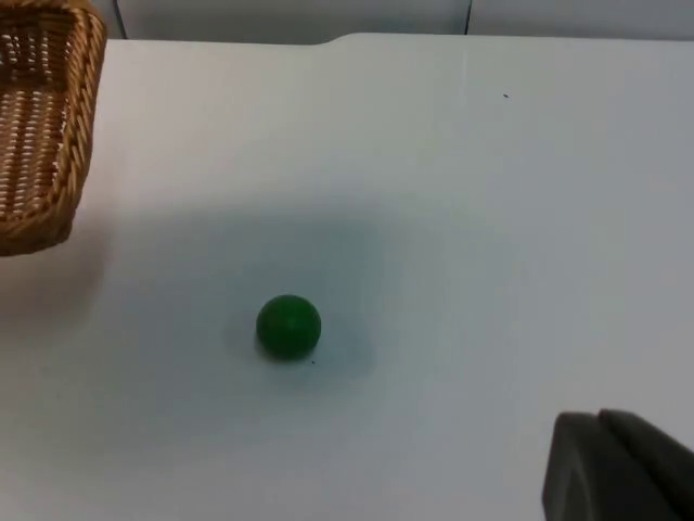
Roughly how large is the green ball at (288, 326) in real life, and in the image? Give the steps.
Actual span ≈ 4.3 cm
Opposite edges: (288, 295), (288, 359)
Span in the image = 359 - 295 = 64 px
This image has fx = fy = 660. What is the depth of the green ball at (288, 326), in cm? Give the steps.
Depth = focal length × actual span / span in the image = 660 × 4.3 / 64 = 44.3 cm
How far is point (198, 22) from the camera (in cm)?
78.9
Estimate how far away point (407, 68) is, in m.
0.70
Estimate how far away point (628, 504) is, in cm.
8.8
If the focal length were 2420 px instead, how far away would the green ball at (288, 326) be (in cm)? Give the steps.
Depth = focal length × actual span / span in the image = 2420 × 4.3 / 64 = 162.6 cm
